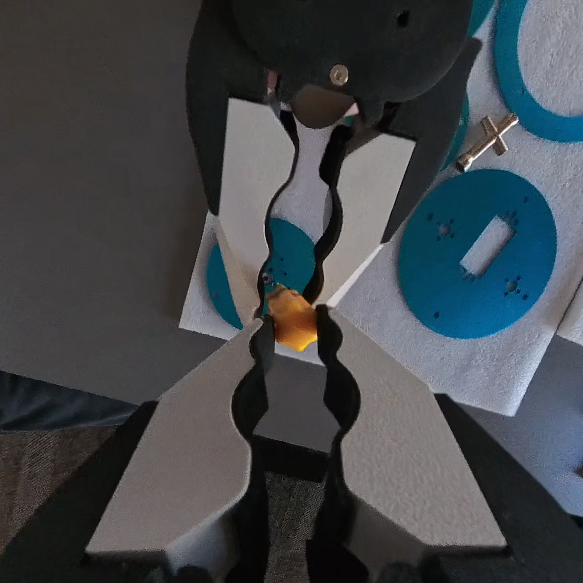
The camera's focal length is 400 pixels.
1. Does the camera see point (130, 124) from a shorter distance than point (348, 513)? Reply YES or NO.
NO
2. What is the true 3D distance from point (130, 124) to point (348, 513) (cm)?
26.8
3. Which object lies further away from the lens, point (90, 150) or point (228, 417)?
point (90, 150)
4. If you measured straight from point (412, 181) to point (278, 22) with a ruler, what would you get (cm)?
6.8
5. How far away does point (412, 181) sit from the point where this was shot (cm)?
16.1
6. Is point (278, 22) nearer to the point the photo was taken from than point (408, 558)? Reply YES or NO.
NO
